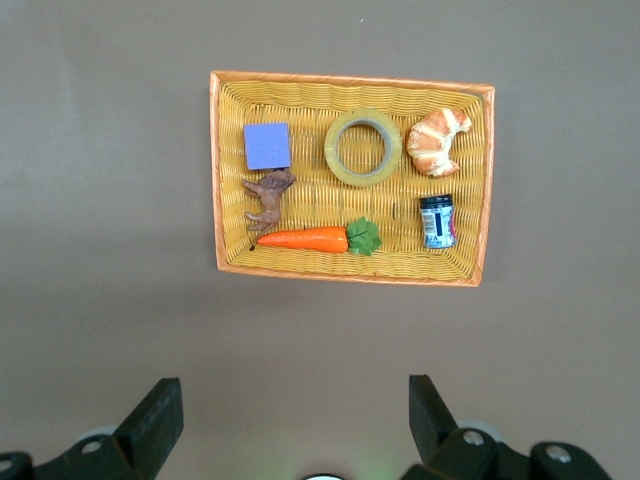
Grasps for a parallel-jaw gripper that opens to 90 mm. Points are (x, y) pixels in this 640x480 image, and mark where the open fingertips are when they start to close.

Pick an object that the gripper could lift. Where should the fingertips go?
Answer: [[372, 159], [393, 178]]

